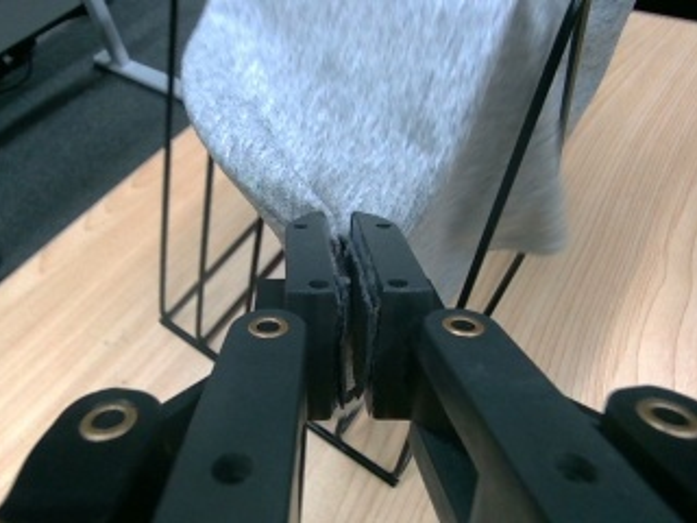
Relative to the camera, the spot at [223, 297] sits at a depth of 28.6 cm.
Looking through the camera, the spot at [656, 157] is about 33.9 cm away.
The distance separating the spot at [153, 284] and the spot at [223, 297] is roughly 5.0 cm.
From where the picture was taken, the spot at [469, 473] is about 7.1 cm away.
